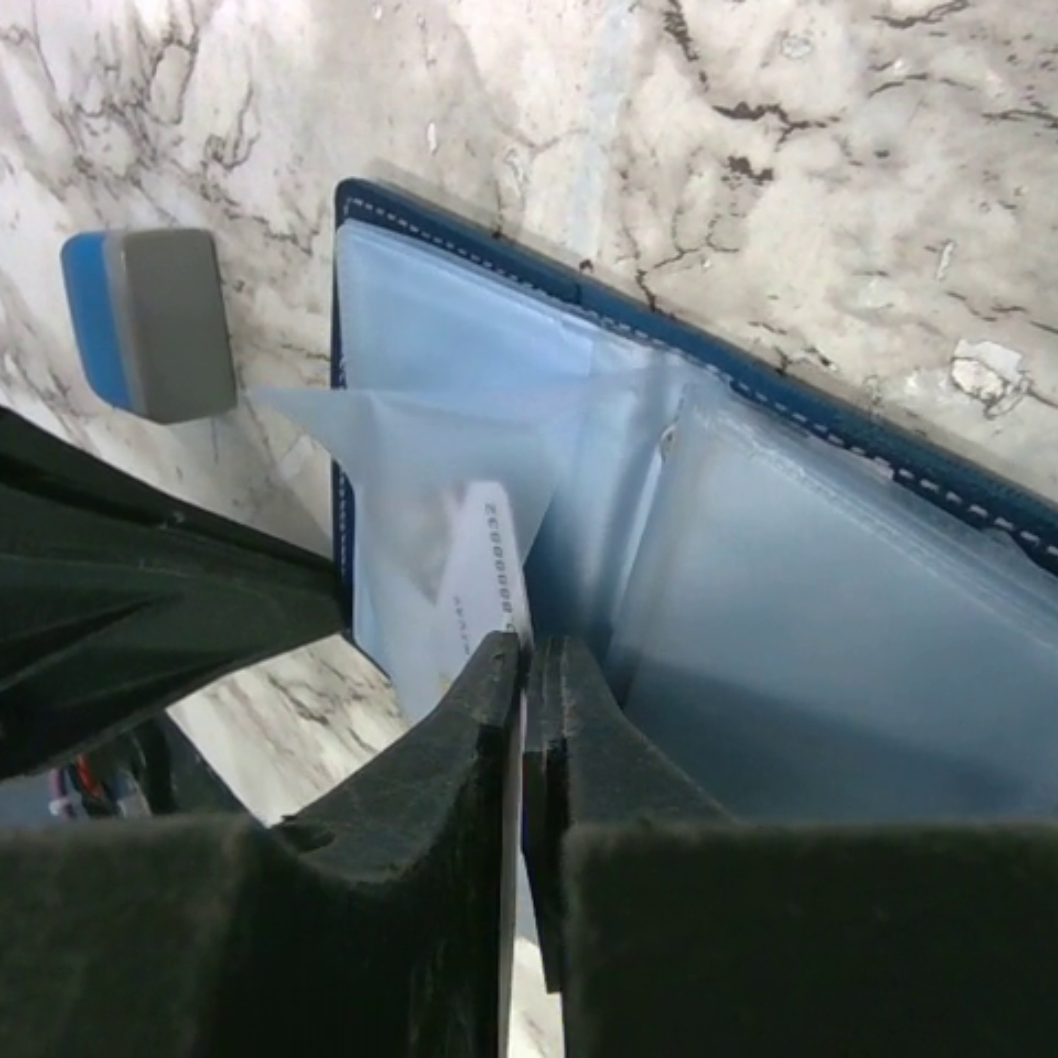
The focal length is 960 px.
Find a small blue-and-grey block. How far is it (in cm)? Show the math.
Location: (139, 274)
Endpoints: (135, 232), (163, 421)
Span in the image = √((163 − 135)² + (421 − 232)²) = 191 px
Actual span ≈ 4.2 cm
Depth = focal length × actual span / span in the image = 960 × 4.2 / 191 = 21.1 cm
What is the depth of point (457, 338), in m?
0.158
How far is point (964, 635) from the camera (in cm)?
10.8
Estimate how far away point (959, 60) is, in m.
0.097
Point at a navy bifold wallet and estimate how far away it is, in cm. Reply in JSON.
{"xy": [891, 649], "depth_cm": 11.5}
